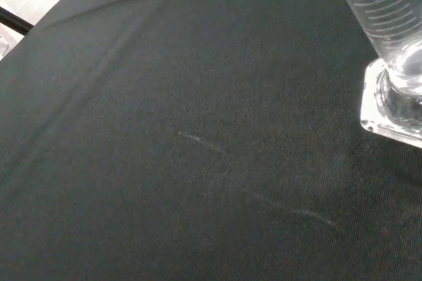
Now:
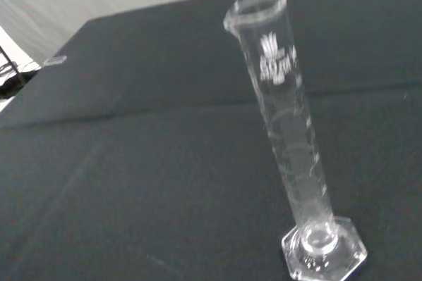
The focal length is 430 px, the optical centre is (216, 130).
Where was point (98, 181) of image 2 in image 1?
[131, 59]
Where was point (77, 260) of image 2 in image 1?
[96, 146]
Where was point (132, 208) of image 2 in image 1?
[166, 81]
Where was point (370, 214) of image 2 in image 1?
out of view
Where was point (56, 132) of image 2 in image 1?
[94, 20]
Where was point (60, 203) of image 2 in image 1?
[87, 88]
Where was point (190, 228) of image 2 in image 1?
[241, 93]
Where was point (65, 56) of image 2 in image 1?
out of view
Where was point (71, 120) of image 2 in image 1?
[111, 5]
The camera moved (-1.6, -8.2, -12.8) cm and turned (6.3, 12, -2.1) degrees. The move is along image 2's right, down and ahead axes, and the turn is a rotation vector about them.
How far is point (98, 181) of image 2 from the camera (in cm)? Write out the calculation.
Match in image 1: (131, 59)
Lens distortion: small
With the camera's turn undone = (131, 59) rotated by (-6.3, -12, 2.1) degrees = (36, 99)
Shift in y = 99 - 181 = -82 px
Pixels from centre = 99 - 130 = -31 px
Depth = (focal length * move down - pixels from centre * move ahead) / shift = (430 * (-8.2) - (-31) * (-12.8)) / (-82) = (-3526 - 396.8) / (-82) = -3922.8 / (-82) = 47.8 cm
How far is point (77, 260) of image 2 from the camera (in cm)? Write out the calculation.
Match in image 1: (96, 146)
Lens distortion: small
With the camera's turn undone = (96, 146) rotated by (-6.3, -12, 2.1) degrees = (-12, 191)
Shift in x = -12 - 77 = -89 px
Pixels from centre = -12 - 216 = -228 px
Depth = (focal length * move right - pixels from centre * move ahead) / shift = (430 * (-1.6) - (-228) * (-12.8)) / (-89) = (-688 - 2918.4) / (-89) = -3606.4 / (-89) = 40.5 cm
